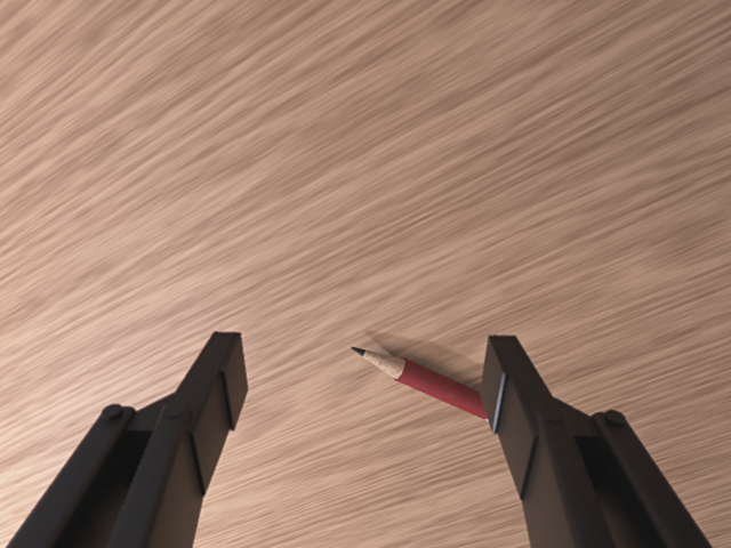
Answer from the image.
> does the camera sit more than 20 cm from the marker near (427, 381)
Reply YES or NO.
YES
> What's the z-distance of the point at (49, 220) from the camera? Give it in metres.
0.294 m
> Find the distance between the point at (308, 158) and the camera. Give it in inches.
10.7 in
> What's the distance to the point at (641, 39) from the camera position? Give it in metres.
0.239 m
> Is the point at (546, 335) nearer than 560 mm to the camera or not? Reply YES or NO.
YES
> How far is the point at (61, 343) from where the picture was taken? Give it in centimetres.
33.7 cm
